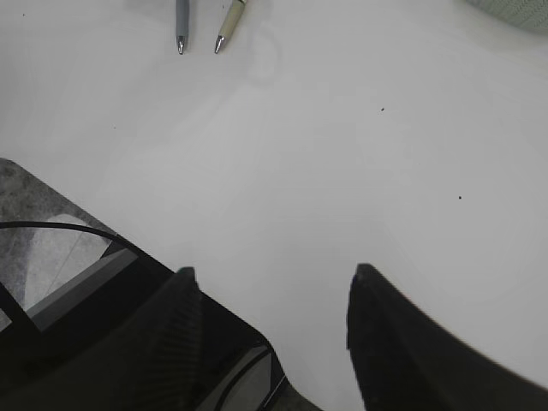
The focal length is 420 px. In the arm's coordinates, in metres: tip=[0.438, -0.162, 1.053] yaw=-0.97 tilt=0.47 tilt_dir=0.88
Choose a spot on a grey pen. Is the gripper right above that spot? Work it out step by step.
Grey pen: at (181, 29)
Going straight down, the gripper lands at: (305, 222)
Error right in the image ≈ -0.121 m
Error up in the image ≈ 0.190 m
Image right, in the arm's axes = (cos(yaw), sin(yaw)) = (cos(-0.97), sin(-0.97)) = (0.565, -0.825)
Image up, in the arm's axes = (-sin(yaw), cos(yaw)) = (0.825, 0.565)
Move = error right * image right + error up * image up = -0.121 * (0.565, -0.825) + 0.190 * (0.825, 0.565) = (0.088, 0.207) m
Target = tip + move = (0.438, -0.162) + (0.088, 0.207) = (0.526, 0.045) m
Distance to move = sqrt(0.088^2 + 0.207^2) = 0.225 m
Lined up (within 0.02 m)? 0.225 >= 0.02, so no
